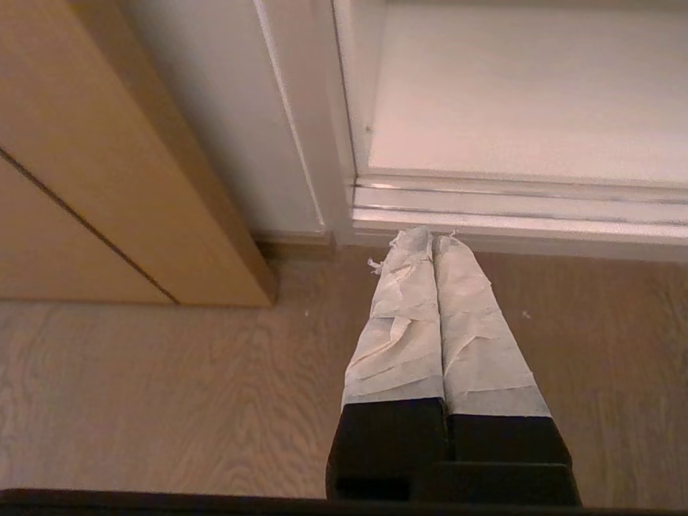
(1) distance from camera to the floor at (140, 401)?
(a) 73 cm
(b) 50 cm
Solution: (a) 73 cm
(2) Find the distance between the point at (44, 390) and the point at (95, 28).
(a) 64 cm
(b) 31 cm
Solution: (a) 64 cm
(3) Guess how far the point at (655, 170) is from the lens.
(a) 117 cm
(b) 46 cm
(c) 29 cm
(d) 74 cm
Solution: (d) 74 cm
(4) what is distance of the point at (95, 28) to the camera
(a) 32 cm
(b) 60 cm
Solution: (a) 32 cm
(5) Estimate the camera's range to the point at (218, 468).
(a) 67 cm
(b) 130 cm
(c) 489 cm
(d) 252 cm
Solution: (a) 67 cm
